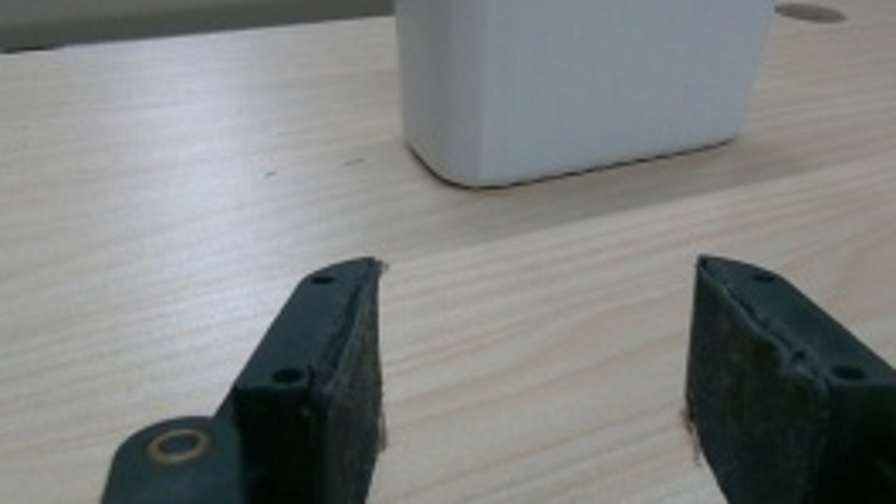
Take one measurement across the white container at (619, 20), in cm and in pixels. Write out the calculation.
Physical size ≈ 14.2 cm
Edge pixels: (397, 20), (769, 20)
Size in the image = 769 − 397 = 372 px
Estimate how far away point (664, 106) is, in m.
0.28
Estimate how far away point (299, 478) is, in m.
0.07
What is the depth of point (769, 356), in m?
0.08
